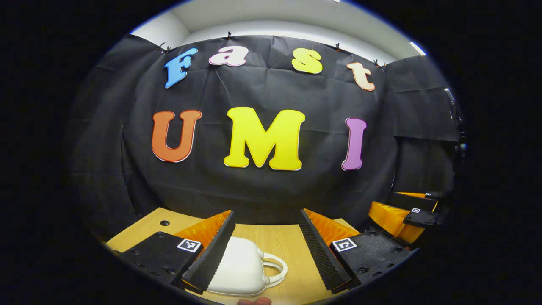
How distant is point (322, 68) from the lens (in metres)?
0.58

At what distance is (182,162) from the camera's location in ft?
1.74

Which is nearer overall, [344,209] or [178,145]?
[178,145]

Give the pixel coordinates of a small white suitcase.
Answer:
(239, 264)

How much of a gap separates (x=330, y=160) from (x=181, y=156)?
0.70m

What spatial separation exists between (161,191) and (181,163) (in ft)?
0.77

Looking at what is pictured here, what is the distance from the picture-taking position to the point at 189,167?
534 mm

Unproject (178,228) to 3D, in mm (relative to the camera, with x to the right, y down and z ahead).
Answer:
(-420, 382, 424)

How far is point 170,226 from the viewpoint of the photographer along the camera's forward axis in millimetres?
417

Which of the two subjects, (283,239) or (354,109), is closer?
(283,239)

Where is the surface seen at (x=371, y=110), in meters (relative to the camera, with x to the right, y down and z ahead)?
(0.610, -0.303, 0.596)

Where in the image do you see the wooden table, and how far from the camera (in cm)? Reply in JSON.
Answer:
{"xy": [281, 241], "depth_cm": 47.1}

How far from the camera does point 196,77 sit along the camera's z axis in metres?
0.53

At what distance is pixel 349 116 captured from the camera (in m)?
0.60

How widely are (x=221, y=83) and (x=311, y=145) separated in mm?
545

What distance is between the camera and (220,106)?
540 millimetres

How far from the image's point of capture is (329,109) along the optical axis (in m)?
0.59

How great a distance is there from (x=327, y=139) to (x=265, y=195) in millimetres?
407
